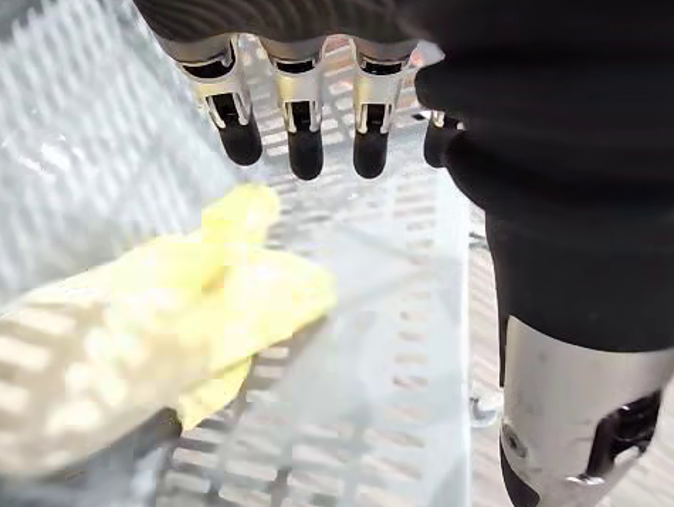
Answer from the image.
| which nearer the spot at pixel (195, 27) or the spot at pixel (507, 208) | spot at pixel (507, 208) |
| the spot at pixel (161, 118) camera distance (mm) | 332 |
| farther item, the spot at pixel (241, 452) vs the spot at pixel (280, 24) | spot at pixel (241, 452) |
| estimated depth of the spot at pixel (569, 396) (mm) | 83 |
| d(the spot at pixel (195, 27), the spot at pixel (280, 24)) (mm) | 20 |
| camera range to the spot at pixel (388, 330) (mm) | 258 |
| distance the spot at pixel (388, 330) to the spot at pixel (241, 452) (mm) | 109 |
